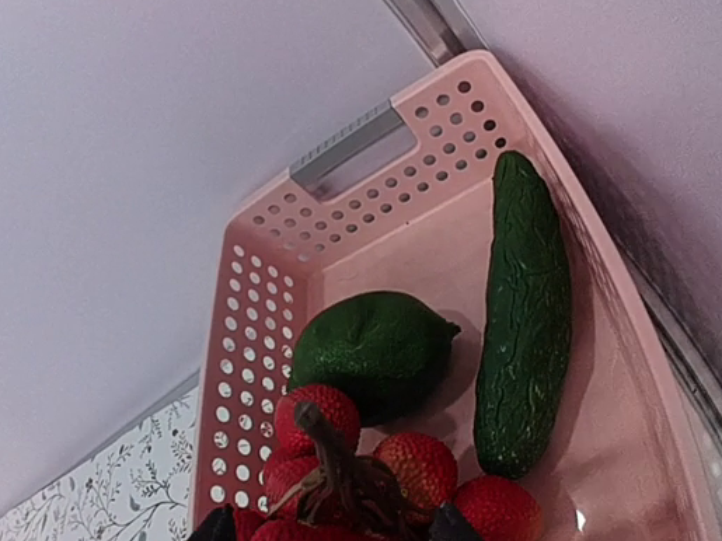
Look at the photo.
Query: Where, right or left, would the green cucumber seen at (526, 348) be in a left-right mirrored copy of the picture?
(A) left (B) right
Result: (A) left
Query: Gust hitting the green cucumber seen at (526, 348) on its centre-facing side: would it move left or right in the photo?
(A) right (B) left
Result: (A) right
